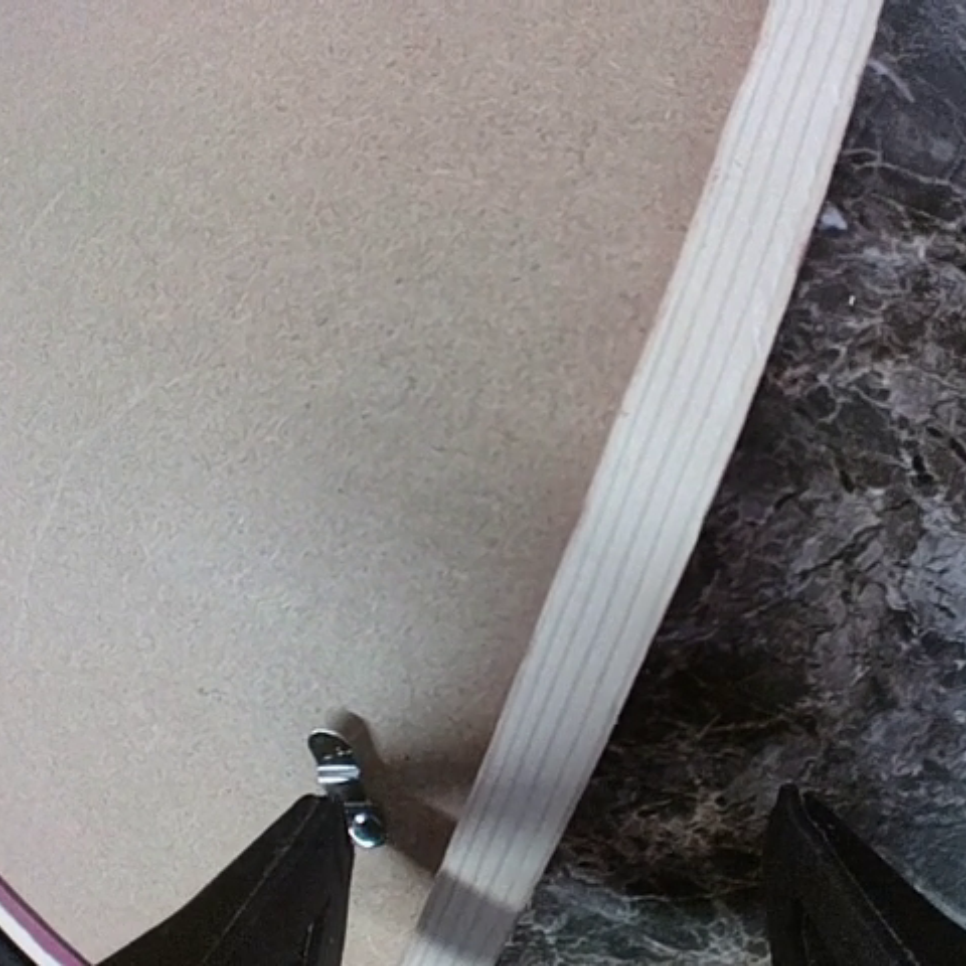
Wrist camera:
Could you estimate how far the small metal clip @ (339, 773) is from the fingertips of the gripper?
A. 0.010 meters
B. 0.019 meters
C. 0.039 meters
C

